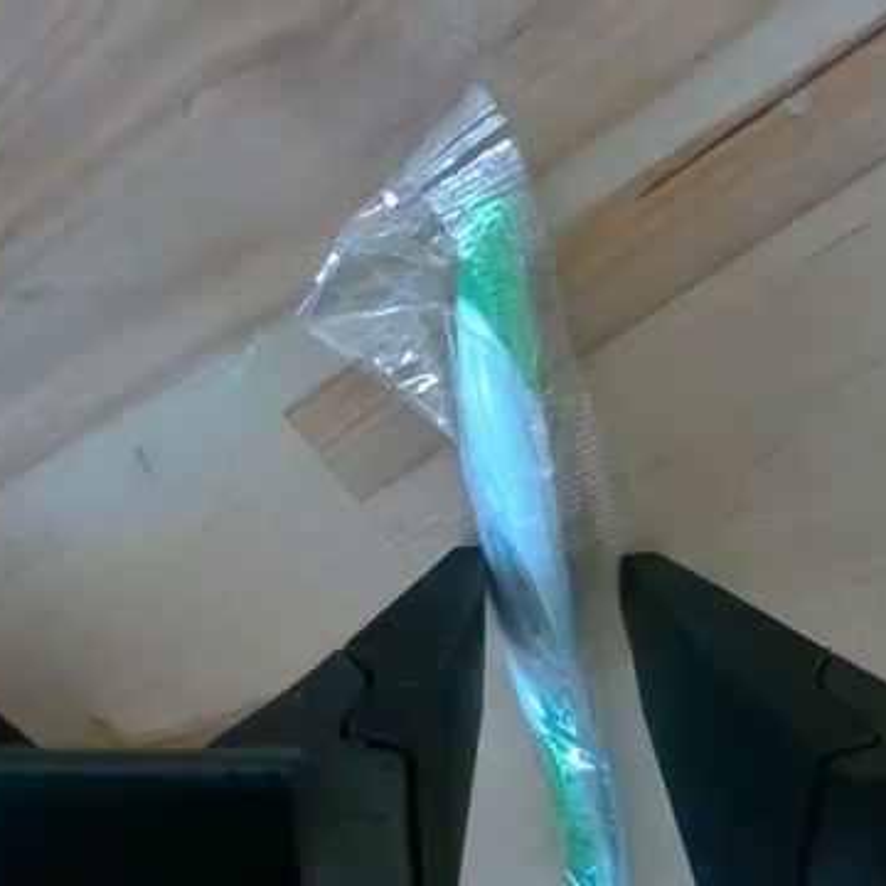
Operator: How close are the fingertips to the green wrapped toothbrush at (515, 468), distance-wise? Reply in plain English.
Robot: From the fingertips, the distance to the green wrapped toothbrush at (515, 468) comes to 2.7 centimeters.
